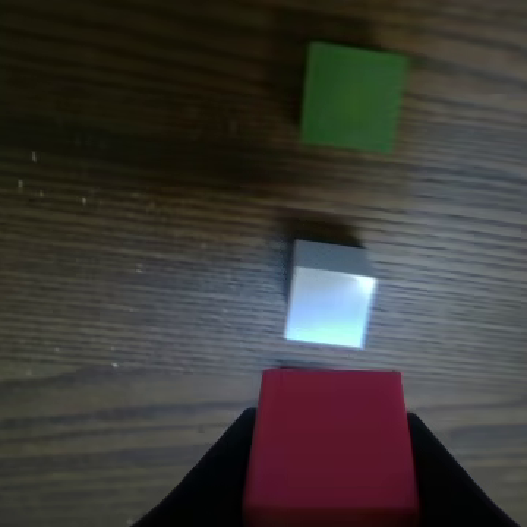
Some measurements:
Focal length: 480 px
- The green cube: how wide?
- ~2.6 centimetres
